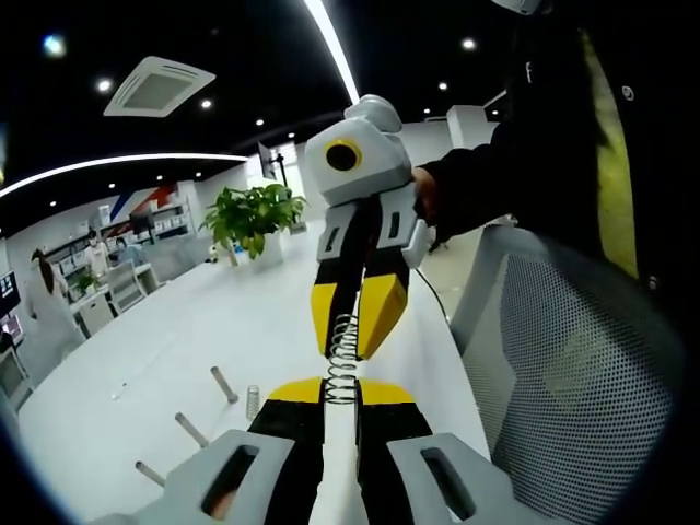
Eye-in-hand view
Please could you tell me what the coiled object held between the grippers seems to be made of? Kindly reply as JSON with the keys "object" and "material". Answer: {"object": "coiled spring", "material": "metal"}
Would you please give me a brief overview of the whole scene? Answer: This is a wide-angle view of an office-like room with a dark ceiling, bright lights and a long white table. Two grey, black and yellow grippers meet over the table, and someone in dark clothing is holding the far one. A leafy green plant stands on the table, and shelves and other people are visible in the background.
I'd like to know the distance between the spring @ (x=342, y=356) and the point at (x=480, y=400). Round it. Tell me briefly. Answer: ~22 centimetres
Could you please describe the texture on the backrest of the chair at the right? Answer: The backrest is covered in a fine mesh with many tiny holes.
